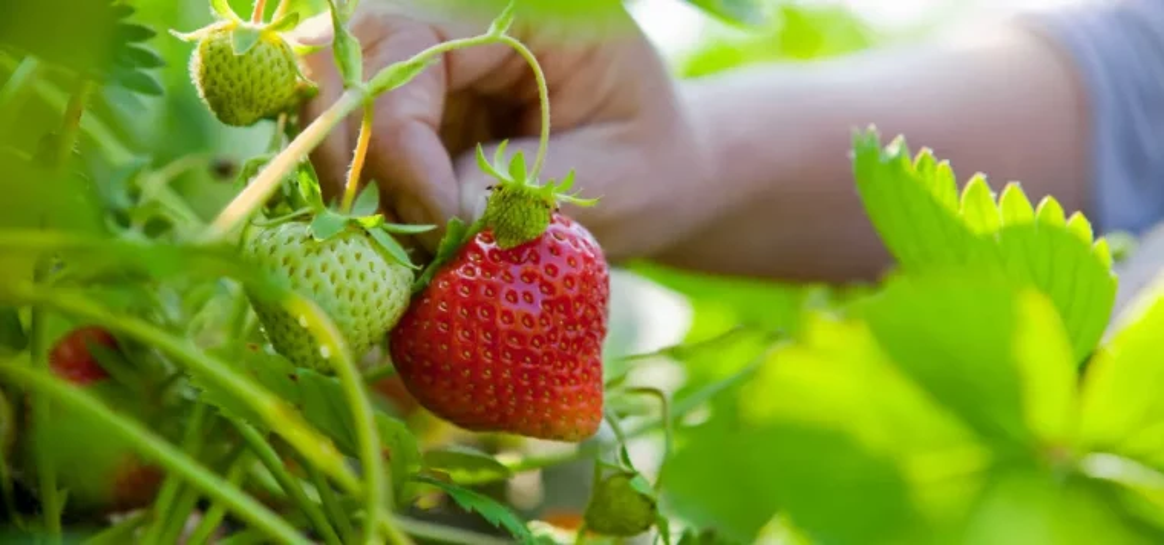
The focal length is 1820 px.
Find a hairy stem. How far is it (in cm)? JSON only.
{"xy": [281, 167], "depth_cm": 26.7}
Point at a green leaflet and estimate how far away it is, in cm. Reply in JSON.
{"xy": [985, 233], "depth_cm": 29.9}
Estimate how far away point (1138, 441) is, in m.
0.243
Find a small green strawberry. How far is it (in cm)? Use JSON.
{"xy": [333, 274], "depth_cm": 29.9}
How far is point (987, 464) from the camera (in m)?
0.237
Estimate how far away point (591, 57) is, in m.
0.447
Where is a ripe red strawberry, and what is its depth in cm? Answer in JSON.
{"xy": [513, 322], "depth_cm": 33.8}
